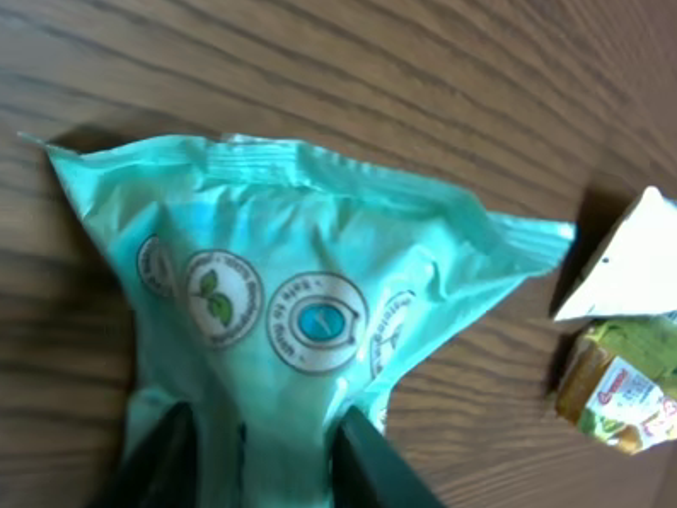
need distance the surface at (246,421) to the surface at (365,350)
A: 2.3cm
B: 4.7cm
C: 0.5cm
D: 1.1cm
A
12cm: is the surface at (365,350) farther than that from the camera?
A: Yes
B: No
B
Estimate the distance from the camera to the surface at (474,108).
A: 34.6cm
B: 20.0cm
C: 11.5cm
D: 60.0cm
B
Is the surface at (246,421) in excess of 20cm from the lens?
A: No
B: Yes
A
